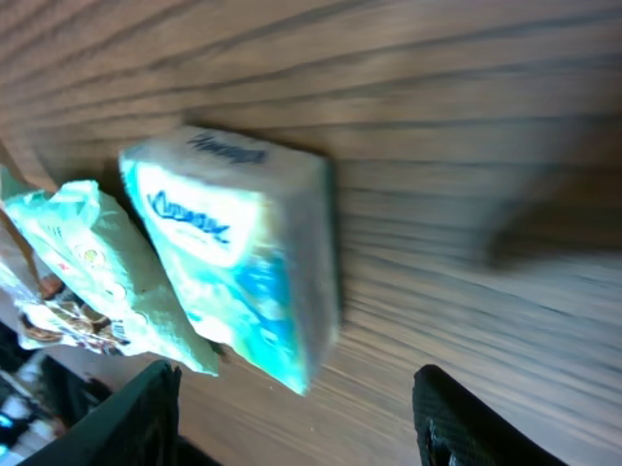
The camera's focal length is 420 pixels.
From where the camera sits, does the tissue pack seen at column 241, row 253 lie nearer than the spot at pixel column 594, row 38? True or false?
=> False
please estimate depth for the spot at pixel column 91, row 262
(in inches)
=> Close to 6.9 in.
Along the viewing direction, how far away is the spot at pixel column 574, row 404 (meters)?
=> I'd estimate 0.110 m.
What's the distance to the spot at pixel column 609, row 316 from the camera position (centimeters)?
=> Maybe 8.9 cm.
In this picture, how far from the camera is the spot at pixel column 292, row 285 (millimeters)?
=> Maybe 106 mm.
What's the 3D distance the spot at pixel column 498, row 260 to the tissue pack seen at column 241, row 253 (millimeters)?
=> Estimated: 59 mm.
